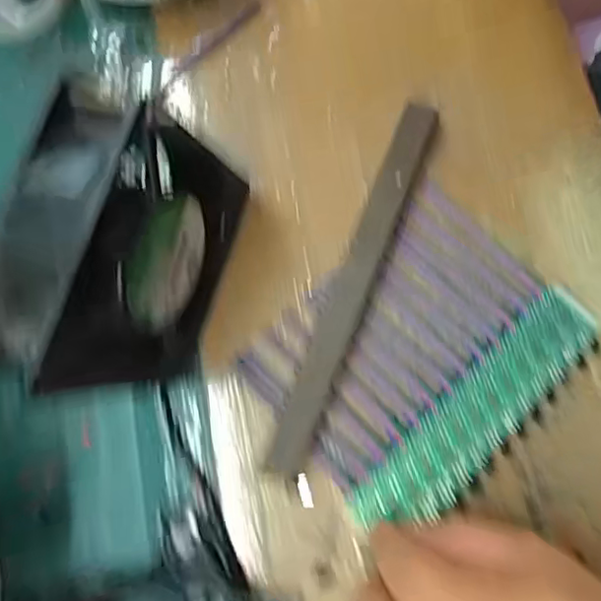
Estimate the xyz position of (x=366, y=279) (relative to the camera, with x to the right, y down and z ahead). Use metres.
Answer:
(0.038, -0.013, 0.310)

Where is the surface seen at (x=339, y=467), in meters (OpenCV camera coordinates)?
(0.023, 0.084, 0.304)

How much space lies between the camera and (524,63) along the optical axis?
1.047 ft

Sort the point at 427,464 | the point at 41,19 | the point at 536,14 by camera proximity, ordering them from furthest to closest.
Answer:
1. the point at 41,19
2. the point at 536,14
3. the point at 427,464

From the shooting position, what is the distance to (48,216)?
21.4 centimetres

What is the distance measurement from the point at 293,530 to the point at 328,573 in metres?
0.027

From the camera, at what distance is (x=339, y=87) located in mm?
337

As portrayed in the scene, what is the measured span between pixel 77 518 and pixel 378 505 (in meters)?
0.161

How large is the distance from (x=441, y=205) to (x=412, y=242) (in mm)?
29

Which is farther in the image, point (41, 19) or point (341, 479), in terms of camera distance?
point (41, 19)

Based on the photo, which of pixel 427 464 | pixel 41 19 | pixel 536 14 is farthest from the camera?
pixel 41 19

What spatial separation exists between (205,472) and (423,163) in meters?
0.204

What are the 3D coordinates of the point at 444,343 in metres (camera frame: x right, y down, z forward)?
(0.080, 0.022, 0.301)

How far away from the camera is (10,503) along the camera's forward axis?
0.342 meters

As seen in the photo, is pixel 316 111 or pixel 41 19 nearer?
pixel 316 111

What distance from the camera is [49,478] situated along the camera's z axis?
0.347 m

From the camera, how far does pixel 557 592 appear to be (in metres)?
0.217

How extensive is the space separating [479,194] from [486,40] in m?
0.107

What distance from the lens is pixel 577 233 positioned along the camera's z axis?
0.298 m

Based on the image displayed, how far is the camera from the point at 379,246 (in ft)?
1.019

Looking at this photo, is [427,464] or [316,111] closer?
[427,464]

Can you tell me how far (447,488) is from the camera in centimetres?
28.8

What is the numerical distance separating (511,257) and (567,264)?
0.103ft
